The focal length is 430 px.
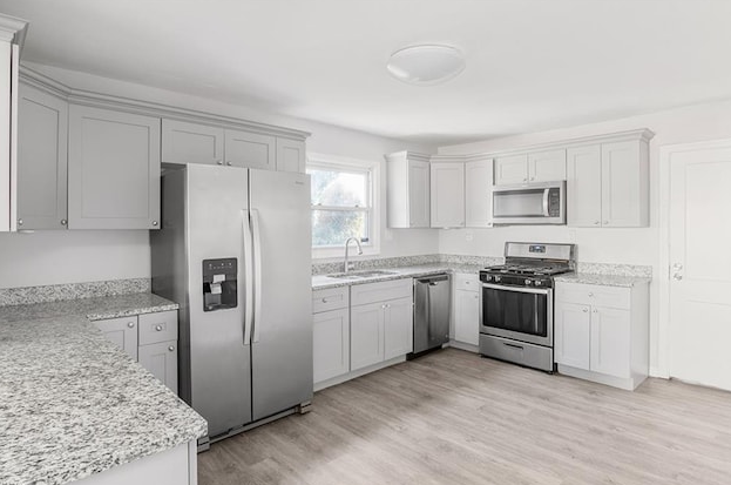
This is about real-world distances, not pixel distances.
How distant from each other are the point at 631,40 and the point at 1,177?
3.08m

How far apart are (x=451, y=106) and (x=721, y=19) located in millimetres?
1844

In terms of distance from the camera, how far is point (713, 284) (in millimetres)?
3673

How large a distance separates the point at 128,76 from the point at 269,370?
7.33ft

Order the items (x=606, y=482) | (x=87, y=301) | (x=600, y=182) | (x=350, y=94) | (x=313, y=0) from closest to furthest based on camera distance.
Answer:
(x=313, y=0), (x=606, y=482), (x=87, y=301), (x=350, y=94), (x=600, y=182)

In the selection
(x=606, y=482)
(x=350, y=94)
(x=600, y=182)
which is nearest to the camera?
(x=606, y=482)

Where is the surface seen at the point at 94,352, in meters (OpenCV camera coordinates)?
(-1.05, 0.43, 1.67)

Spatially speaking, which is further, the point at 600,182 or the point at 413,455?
the point at 600,182

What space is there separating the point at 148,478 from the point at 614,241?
4.34 m

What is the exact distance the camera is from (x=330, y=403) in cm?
338

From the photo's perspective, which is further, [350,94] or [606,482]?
[350,94]

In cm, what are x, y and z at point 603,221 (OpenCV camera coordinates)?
(220, -20, 402)

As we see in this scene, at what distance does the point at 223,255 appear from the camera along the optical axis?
8.98ft

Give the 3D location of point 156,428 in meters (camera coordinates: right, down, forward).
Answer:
(-0.51, 0.46, 1.06)

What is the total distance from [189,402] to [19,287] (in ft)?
4.15

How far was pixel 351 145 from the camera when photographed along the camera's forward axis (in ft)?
15.1

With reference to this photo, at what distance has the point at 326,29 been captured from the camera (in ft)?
7.42

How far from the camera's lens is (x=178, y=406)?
1.18m

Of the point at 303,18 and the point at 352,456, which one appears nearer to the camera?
the point at 303,18

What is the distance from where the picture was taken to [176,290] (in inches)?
107

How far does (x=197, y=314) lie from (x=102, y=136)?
125 cm

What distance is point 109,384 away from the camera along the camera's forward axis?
134 cm

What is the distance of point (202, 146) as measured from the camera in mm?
3097
